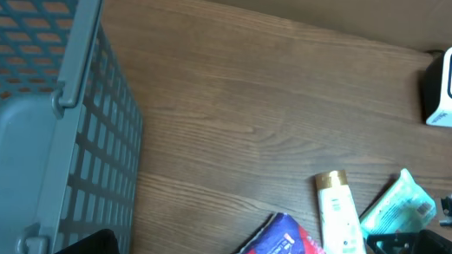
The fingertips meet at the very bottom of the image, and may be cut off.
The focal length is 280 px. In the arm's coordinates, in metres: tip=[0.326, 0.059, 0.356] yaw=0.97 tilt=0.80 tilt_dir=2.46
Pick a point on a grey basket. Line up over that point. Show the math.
Grey basket: pixel (62, 115)
Going straight down, the gripper lands at: (238, 244)
Gap right in the image ≈ -0.139 m
Gap up in the image ≈ 0.089 m
Image right, in the arm's axes = (cos(yaw), sin(yaw)) = (cos(0.97), sin(0.97)) = (0.565, 0.825)
Image up, in the arm's axes = (-sin(yaw), cos(yaw)) = (-0.825, 0.565)
Move = gap right * image right + gap up * image up = -0.139 * (0.565, 0.825) + 0.089 * (-0.825, 0.565) = (-0.152, -0.064) m
Goal = tip + move = (0.326, 0.059) + (-0.152, -0.064) = (0.174, -0.005) m
Distance to move = sqrt((-0.152)^2 + (-0.064)^2) = 0.165 m
Lined up to begin with (within 0.02 m)? 0.165 >= 0.02, so no
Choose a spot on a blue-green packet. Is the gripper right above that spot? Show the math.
Blue-green packet: pixel (402, 211)
Going straight down, the gripper lands at: (238, 244)
Gap right in the image ≈ 0.262 m
Gap up in the image ≈ 0.053 m
Image right, in the arm's axes = (cos(yaw), sin(yaw)) = (cos(0.97), sin(0.97)) = (0.565, 0.825)
Image up, in the arm's axes = (-sin(yaw), cos(yaw)) = (-0.825, 0.565)
Move = gap right * image right + gap up * image up = 0.262 * (0.565, 0.825) + 0.053 * (-0.825, 0.565) = (0.104, 0.246) m
Goal = tip + move = (0.326, 0.059) + (0.104, 0.246) = (0.430, 0.305) m
Distance to move = sqrt(0.104^2 + 0.246^2) = 0.267 m
Lined up (within 0.02 m)? 0.267 >= 0.02, so no
